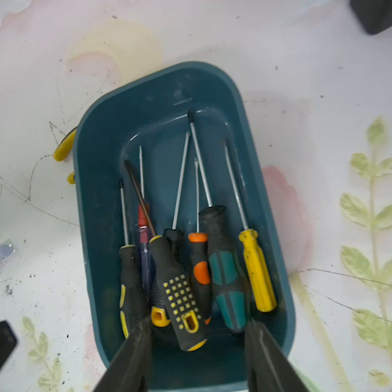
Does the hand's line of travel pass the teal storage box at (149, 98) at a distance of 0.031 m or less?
no
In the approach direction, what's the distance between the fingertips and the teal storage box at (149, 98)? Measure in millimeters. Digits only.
206
